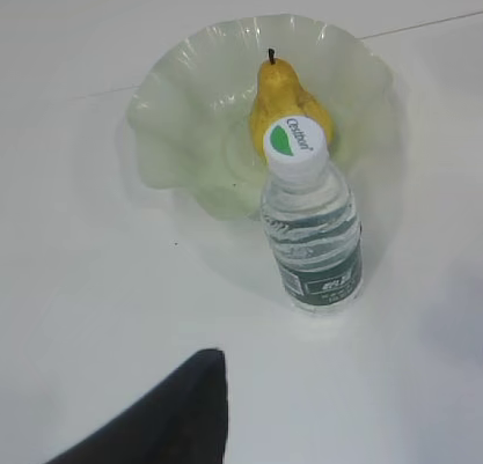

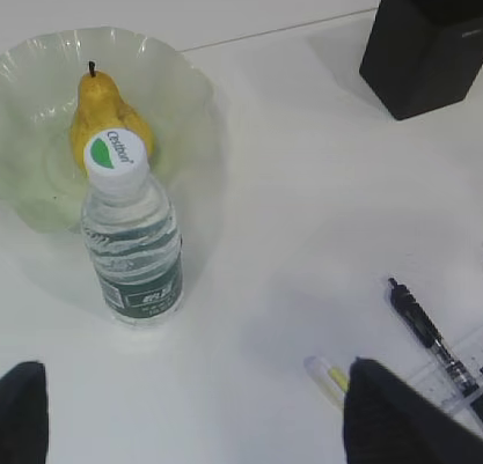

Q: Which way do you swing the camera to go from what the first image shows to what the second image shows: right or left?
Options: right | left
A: right
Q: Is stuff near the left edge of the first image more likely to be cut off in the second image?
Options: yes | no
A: yes
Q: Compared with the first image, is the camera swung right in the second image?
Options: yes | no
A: yes
